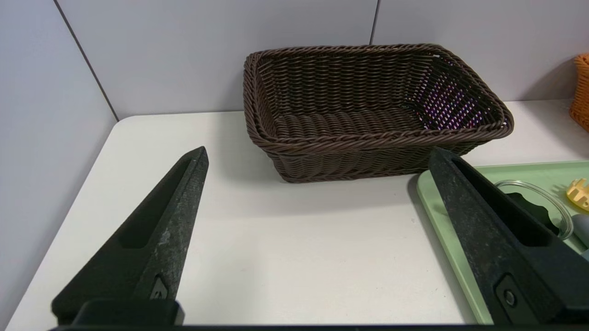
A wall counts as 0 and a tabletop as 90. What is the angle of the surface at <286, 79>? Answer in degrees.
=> 11
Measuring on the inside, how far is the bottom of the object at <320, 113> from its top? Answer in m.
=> 0.094
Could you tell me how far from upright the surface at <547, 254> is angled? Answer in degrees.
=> 72
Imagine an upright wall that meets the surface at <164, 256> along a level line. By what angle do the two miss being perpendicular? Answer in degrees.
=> 90
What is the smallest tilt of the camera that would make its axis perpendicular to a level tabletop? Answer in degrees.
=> 43
